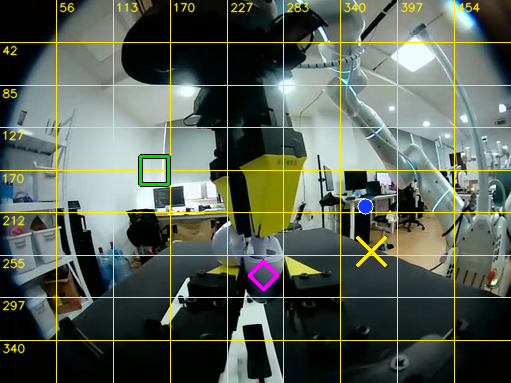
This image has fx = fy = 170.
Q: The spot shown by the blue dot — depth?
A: Around 290 cm
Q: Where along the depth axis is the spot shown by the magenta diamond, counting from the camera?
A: Around 8 cm
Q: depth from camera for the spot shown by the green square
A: Around 271 cm
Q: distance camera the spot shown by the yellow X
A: Around 37 cm
